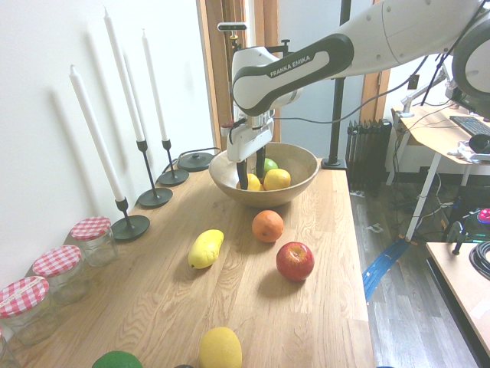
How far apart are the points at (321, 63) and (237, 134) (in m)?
0.263
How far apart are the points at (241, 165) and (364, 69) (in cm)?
36.9
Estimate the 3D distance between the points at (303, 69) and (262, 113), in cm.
12.3
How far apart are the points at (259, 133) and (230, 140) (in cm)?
12.5
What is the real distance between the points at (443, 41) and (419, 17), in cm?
5.4
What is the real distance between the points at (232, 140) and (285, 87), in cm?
20.3
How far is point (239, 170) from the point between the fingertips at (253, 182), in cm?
8.2
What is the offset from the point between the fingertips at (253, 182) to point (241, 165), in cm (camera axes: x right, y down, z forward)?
-3.2, -4.3, -8.2
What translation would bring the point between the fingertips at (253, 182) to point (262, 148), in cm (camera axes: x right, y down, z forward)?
2.8, -9.4, -1.0
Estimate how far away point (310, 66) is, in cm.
52.4
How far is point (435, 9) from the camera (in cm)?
42.6
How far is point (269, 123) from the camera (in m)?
0.843
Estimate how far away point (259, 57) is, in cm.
67.9
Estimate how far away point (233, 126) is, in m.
0.711
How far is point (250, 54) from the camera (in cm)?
67.8
